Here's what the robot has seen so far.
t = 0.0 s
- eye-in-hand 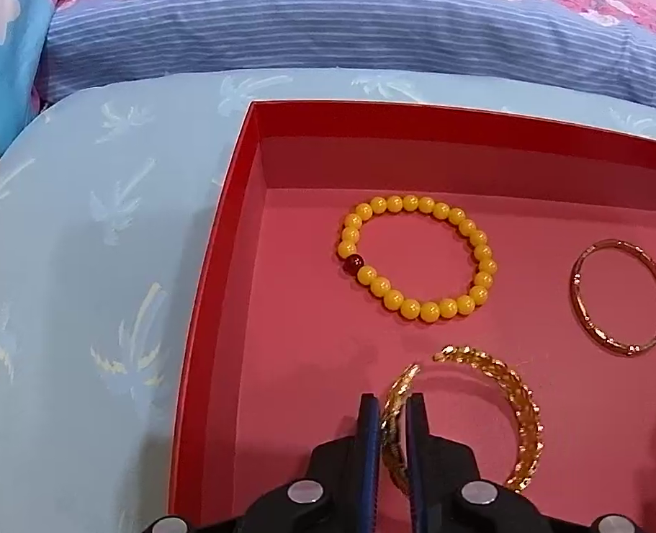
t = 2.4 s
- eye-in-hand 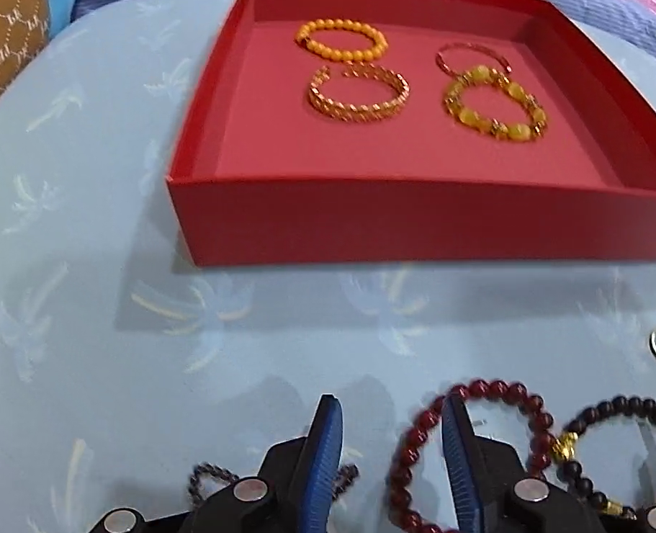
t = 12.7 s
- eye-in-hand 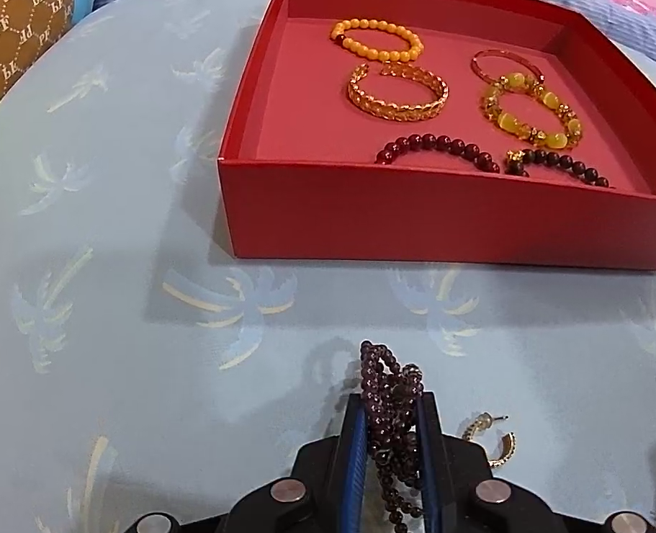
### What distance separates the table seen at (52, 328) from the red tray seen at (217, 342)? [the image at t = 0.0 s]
Taking depth into account, the table seen at (52, 328) and the red tray seen at (217, 342) are 9.9 centimetres apart.

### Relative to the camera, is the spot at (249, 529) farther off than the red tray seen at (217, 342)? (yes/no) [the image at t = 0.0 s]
no

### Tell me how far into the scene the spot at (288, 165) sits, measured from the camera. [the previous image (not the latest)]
The depth at the spot at (288, 165) is 21.3 centimetres.

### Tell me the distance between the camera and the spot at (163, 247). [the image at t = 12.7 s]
The spot at (163, 247) has a depth from the camera of 17.4 centimetres.

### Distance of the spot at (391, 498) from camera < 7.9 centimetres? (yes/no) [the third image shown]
no

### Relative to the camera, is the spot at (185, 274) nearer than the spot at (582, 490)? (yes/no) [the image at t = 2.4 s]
no

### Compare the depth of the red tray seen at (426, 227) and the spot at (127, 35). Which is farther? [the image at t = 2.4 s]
Checking the red tray seen at (426, 227) against the spot at (127, 35), the farther from the camera turns out to be the spot at (127, 35).

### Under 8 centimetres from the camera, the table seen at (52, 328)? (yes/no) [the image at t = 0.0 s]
no

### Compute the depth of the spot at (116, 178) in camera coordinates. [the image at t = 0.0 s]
The spot at (116, 178) lies at roughly 22.0 centimetres from the camera.

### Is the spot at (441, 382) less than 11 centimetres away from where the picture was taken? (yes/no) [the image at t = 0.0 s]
no

